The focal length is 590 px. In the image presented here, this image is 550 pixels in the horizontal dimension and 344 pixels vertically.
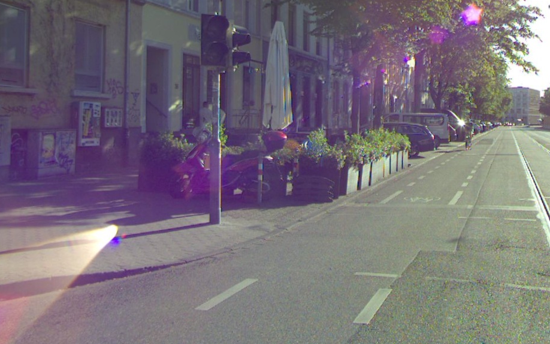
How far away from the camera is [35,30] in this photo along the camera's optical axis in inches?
518

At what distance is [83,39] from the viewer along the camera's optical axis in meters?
14.7

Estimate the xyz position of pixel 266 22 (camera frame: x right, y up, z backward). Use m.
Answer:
(-0.37, 6.20, -25.09)

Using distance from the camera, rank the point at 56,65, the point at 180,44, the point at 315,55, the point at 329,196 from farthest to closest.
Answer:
the point at 315,55 > the point at 180,44 > the point at 56,65 > the point at 329,196

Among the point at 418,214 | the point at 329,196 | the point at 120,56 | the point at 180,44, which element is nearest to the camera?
the point at 418,214

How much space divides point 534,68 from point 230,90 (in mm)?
38361

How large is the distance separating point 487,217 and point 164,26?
11925 mm

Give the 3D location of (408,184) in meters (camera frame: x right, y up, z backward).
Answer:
(3.32, -0.29, -14.51)

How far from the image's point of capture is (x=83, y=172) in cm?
1415

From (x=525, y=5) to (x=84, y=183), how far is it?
36.7 metres

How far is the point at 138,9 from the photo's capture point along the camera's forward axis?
16.3 metres

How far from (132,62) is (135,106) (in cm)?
117

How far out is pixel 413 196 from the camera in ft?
40.3

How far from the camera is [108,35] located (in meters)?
15.4

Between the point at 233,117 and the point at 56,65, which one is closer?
the point at 56,65

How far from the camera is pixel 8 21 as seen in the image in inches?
493

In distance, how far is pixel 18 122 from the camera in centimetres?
1293

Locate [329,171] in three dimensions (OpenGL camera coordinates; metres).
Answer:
(1.14, 0.02, -12.29)

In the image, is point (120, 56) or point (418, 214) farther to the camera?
point (120, 56)

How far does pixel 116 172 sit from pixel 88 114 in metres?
1.49

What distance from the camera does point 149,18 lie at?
1709 cm

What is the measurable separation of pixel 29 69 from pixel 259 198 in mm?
6055

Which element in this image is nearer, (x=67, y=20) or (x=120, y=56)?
(x=67, y=20)
